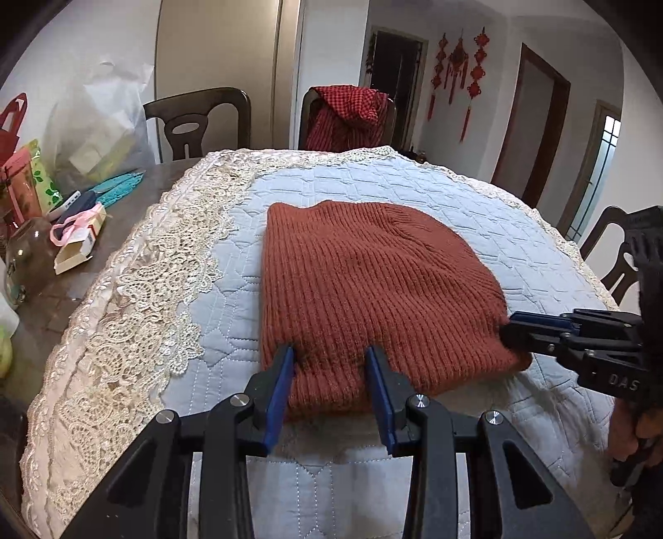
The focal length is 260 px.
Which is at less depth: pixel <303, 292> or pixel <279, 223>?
Pixel <303, 292>.
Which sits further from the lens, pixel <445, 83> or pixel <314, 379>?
Pixel <445, 83>.
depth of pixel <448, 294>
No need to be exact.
15 centimeters.
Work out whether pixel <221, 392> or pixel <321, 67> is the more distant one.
Pixel <321, 67>.
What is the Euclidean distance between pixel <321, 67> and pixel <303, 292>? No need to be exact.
193 centimeters.
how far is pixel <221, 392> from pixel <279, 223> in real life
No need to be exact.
14 centimeters.
